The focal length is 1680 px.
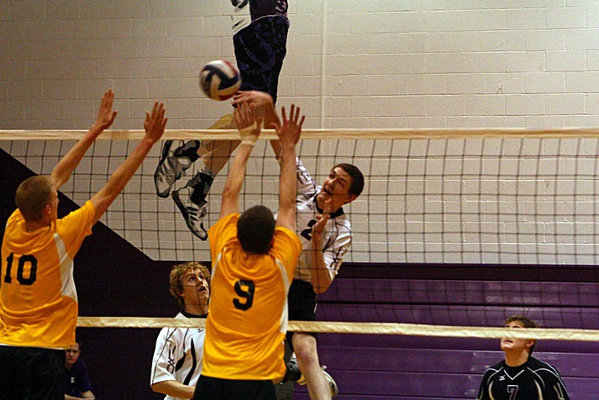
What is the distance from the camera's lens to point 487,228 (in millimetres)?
19469

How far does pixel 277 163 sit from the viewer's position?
20187mm

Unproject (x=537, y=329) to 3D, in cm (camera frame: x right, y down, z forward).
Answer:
(184, 100, 1303)

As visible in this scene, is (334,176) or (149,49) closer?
(334,176)

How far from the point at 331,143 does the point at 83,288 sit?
375cm

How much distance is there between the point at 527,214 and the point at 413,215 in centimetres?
135

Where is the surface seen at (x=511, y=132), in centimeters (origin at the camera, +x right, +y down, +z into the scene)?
(157, -50, 1250)

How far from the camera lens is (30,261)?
1080 cm

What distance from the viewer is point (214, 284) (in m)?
10.1

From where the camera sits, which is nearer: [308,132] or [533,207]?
[308,132]

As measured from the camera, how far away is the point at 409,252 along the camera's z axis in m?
19.6

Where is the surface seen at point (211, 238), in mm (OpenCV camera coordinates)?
(-545, 240, 10461)

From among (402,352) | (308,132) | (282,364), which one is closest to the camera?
(282,364)

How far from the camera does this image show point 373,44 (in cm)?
2016

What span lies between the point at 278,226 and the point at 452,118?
9613mm

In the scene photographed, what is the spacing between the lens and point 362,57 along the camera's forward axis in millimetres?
20172

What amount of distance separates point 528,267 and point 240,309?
986cm

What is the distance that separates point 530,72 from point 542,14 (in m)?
0.69

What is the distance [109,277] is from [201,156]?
1.92 meters

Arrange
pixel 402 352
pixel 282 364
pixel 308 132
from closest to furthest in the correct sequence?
1. pixel 282 364
2. pixel 308 132
3. pixel 402 352

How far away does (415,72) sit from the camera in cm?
1997

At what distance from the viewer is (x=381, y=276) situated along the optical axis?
64.6 ft
